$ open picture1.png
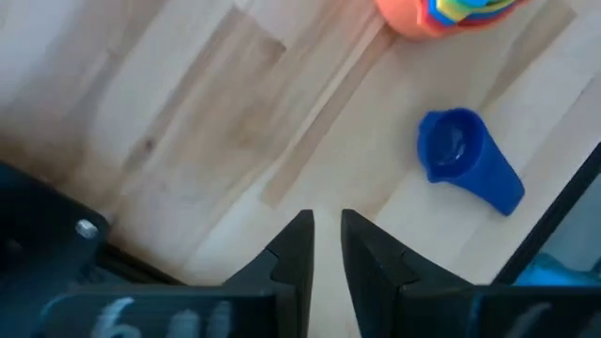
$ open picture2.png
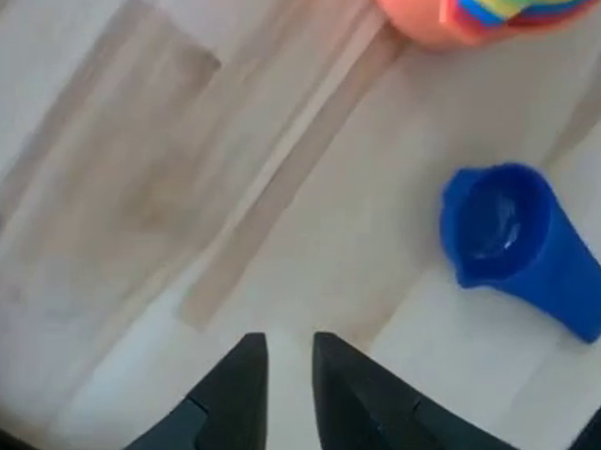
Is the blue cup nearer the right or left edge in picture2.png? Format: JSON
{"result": "right"}
